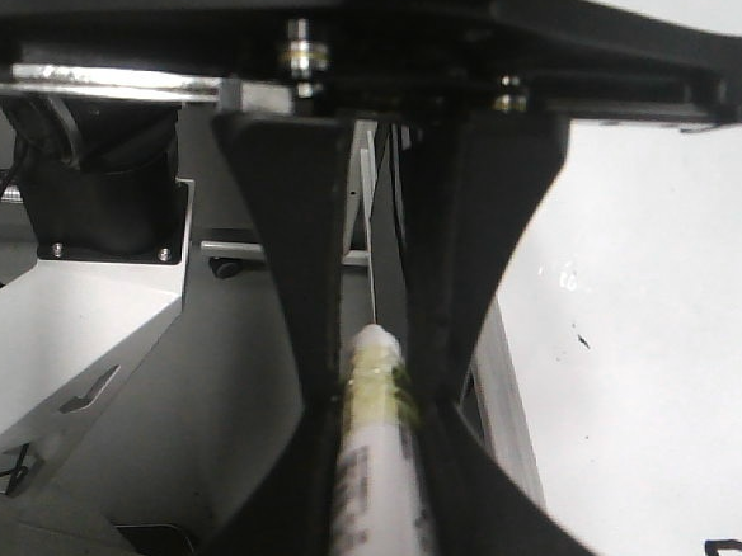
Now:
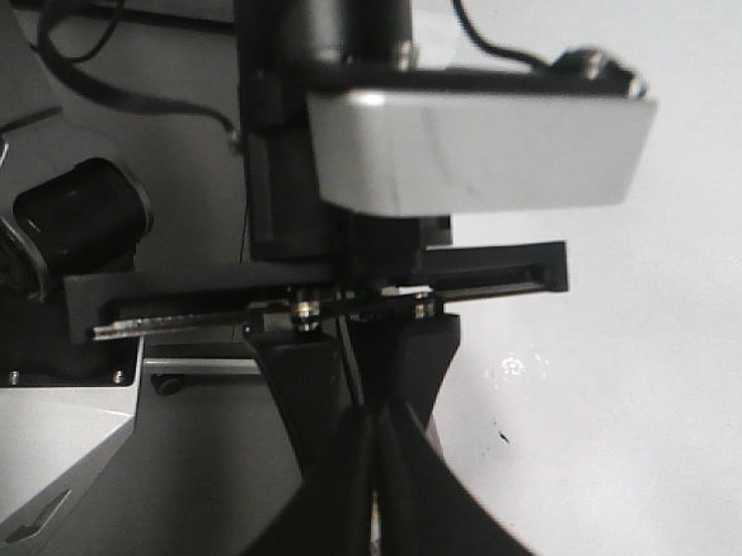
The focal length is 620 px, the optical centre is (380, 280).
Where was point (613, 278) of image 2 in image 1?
[735, 162]
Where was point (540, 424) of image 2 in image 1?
[629, 329]
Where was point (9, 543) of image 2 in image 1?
[63, 413]
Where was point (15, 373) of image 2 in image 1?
[58, 246]
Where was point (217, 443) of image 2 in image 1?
[273, 327]
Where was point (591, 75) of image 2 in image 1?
moved
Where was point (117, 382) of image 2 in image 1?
[163, 260]
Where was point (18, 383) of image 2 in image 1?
[62, 256]
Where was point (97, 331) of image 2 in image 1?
moved
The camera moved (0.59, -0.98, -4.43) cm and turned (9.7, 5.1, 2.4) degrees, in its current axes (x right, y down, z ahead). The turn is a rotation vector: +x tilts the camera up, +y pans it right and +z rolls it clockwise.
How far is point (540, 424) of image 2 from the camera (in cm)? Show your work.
Same point in image 1: (629, 329)
Lens distortion: small
Corrected for the turn = (629, 329) rotated by (-9.7, -5.1, -2.4) degrees = (576, 424)
Disparity in x = 576 - 540 = 36 px
Pixels from centre = 576 - 380 = 196 px
Depth = (focal length * move right - pixels from centre * move ahead) / disparity = (620 * 0.59 - 196 * (-4.43)) / 36 = (365.8 - (-868.28)) / 36 = 1234.08 / 36 = 34.3 cm
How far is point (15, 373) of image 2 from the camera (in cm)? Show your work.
Same point in image 1: (58, 246)
Lens distortion: small
Corrected for the turn = (58, 246) rotated by (-9.7, -5.1, -2.4) degrees = (-17, 368)
Disparity in x = -17 - 15 = -32 px
Pixels from centre = -17 - 380 = -397 px
Depth = (focal length * move right - pixels from centre * move ahead) / disparity = (620 * 0.59 - (-397) * (-4.43)) / (-32) = (365.8 - 1758.71) / (-32) = -1392.91 / (-32) = 43.5 cm
